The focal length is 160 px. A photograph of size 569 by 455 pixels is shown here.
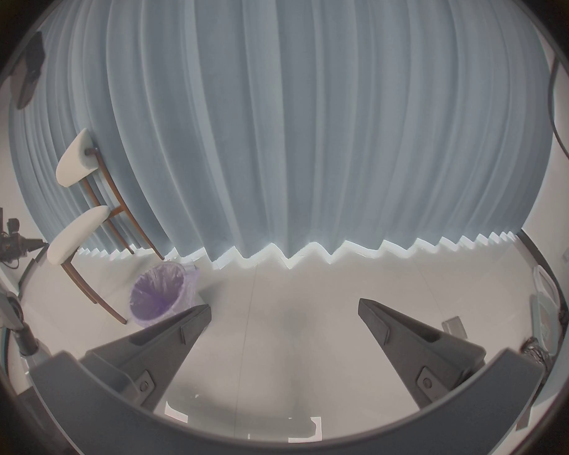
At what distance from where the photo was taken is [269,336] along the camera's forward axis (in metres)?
0.483

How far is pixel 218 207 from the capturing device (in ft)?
2.179

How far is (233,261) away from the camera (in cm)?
78.2

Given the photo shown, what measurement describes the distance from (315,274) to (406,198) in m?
0.490

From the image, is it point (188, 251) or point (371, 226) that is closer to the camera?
point (371, 226)

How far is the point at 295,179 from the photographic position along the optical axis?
512 millimetres

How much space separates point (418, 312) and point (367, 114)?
702 millimetres

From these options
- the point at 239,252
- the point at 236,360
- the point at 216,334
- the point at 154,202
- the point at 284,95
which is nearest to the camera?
the point at 284,95

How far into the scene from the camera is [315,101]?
383 mm

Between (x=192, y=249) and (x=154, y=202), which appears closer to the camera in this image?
(x=154, y=202)

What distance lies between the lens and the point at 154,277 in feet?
1.503

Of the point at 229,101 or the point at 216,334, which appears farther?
the point at 216,334

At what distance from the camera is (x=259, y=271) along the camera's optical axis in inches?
28.11

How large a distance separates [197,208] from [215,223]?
0.367ft

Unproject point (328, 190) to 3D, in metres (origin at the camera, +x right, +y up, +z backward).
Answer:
(0.165, 0.139, -0.574)

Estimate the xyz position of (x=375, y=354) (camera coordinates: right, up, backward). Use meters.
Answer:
(0.288, -0.406, -0.379)

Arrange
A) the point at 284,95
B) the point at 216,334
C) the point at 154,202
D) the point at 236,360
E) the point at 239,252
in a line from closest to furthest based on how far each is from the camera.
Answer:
1. the point at 284,95
2. the point at 236,360
3. the point at 216,334
4. the point at 154,202
5. the point at 239,252

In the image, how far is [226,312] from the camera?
1.866 feet

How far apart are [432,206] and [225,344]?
98.0cm

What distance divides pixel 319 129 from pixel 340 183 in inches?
7.57

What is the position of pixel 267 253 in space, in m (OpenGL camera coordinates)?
(-0.089, -0.130, -0.800)

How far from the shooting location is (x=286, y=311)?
0.553 m

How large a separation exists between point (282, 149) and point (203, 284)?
2.193 feet
